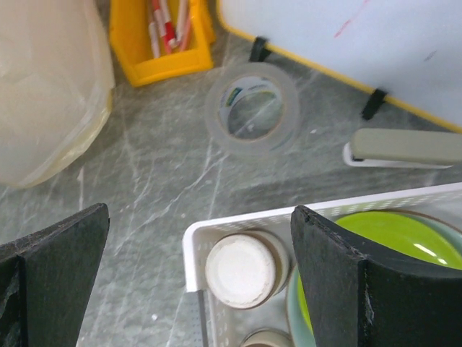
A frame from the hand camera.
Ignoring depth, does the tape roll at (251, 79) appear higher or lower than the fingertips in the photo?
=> Higher
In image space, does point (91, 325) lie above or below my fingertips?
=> Below
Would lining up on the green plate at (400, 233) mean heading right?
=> Yes
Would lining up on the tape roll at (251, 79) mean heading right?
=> Yes
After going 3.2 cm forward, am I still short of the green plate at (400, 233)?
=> Yes
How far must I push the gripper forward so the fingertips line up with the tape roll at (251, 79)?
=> 0.241 m
